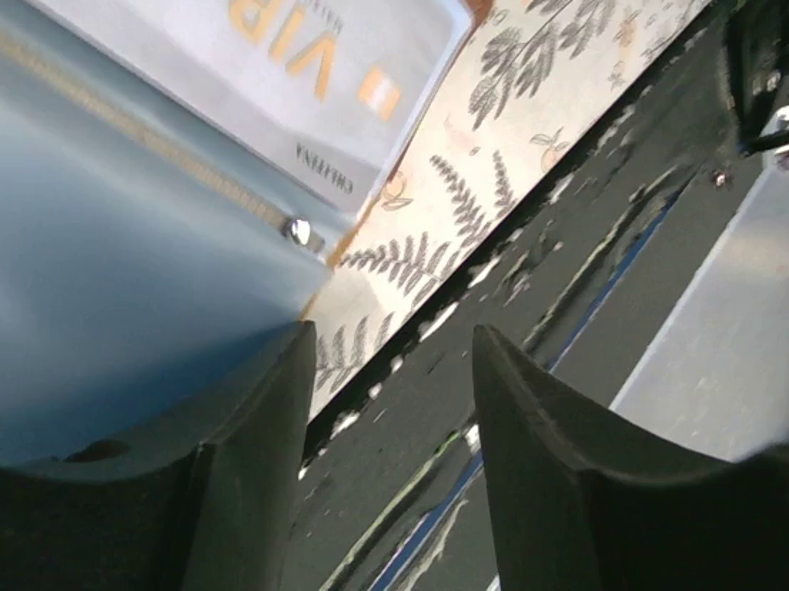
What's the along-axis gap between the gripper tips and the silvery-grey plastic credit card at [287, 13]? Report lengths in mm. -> 42
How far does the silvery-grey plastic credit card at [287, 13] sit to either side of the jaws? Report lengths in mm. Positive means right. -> -23
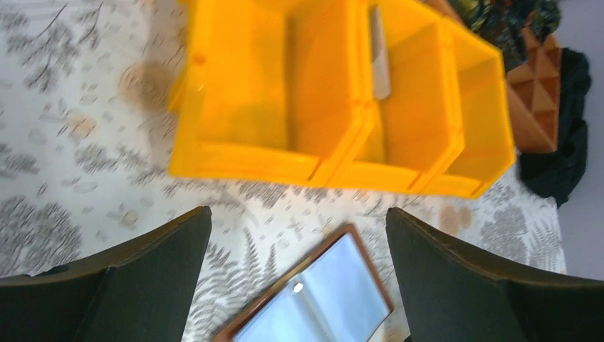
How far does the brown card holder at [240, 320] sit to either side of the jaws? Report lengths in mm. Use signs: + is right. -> -44
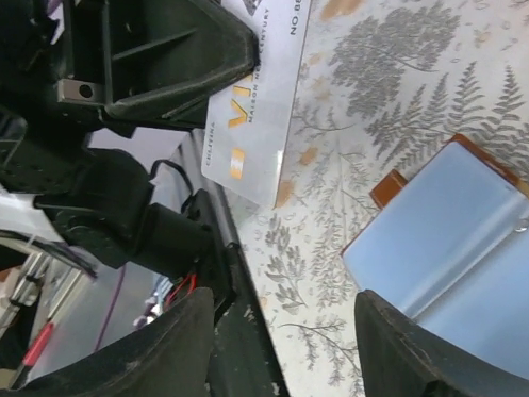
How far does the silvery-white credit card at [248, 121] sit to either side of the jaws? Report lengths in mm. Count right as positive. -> -13
